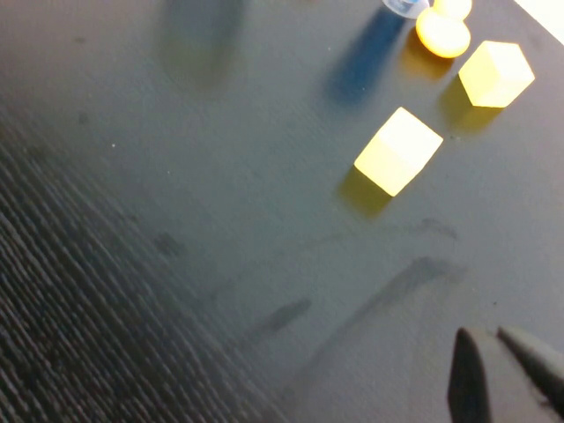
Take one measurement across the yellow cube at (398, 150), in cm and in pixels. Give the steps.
True span ≈ 5.1 cm
Opposite edges: (373, 183), (421, 123)
Span in the image = √((421 - 373)² + (183 - 123)²) = 77 px
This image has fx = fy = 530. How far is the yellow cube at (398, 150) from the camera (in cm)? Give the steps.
Depth = focal length · true span / span in the image = 530 · 5.1 / 77 = 35.1 cm
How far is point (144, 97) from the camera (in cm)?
34.5
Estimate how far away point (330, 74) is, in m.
0.417
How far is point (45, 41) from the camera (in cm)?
33.8
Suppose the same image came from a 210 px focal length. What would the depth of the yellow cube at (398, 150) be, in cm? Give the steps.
Depth = focal length · true span / span in the image = 210 · 5.1 / 77 = 13.9 cm
